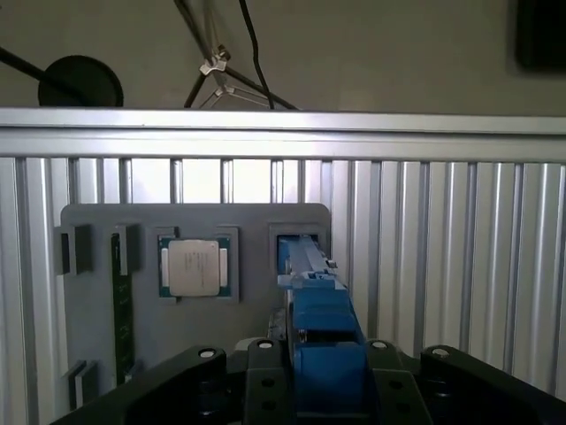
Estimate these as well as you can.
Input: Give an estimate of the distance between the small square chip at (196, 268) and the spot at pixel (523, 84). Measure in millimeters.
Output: That's roughly 1285 millimeters.
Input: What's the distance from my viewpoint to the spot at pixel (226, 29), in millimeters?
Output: Close to 1069 millimeters.
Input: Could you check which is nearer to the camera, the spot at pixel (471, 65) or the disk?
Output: The disk is closest.
